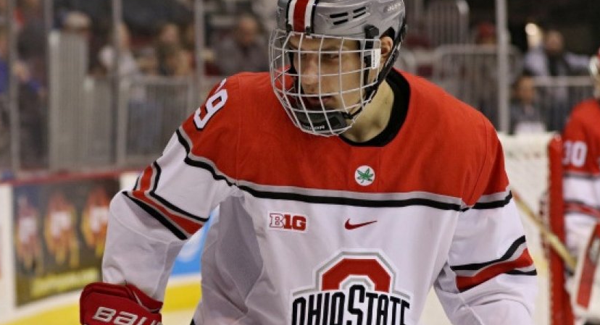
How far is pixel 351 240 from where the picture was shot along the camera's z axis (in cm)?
403

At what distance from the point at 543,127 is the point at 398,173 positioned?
488 inches

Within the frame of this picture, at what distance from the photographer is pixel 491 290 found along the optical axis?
429 centimetres

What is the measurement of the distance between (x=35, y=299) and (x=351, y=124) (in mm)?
7057

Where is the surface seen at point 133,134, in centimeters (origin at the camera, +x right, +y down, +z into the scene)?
(-98, -17, 1325)

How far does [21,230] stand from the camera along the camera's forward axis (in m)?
10.4

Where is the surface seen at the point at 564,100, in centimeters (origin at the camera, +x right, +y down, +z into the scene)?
(196, -46, 1658)

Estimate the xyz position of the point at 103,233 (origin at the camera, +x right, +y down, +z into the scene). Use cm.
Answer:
(-106, 38, 1208)

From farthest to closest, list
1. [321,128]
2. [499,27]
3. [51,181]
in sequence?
[499,27] > [51,181] > [321,128]

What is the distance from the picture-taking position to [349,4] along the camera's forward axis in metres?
3.94

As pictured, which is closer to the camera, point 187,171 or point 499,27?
point 187,171

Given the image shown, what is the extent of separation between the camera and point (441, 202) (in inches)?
162

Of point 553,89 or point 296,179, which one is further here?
point 553,89

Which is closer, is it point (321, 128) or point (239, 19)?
point (321, 128)

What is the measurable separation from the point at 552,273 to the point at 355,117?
5518 mm

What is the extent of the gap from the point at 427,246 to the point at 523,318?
281 mm

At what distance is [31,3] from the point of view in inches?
443

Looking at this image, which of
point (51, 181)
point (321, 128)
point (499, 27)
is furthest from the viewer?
point (499, 27)

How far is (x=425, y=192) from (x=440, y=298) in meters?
0.47

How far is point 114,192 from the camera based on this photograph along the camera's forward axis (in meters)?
12.1

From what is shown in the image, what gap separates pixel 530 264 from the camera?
433cm

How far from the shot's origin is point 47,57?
38.0 ft

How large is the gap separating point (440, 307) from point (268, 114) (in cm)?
538
